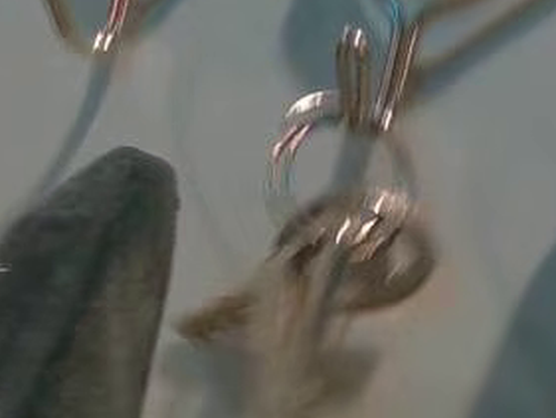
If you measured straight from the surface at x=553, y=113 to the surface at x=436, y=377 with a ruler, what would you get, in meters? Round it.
I get 0.04 m.
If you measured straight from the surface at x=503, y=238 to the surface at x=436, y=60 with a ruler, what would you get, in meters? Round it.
I get 0.03 m.
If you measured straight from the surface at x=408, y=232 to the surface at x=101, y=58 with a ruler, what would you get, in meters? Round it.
I get 0.08 m.
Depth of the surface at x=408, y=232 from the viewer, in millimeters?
Roughly 127 mm.
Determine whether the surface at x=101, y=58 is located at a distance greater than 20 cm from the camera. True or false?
False
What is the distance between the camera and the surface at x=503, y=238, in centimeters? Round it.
It's roughly 12 cm from the lens.
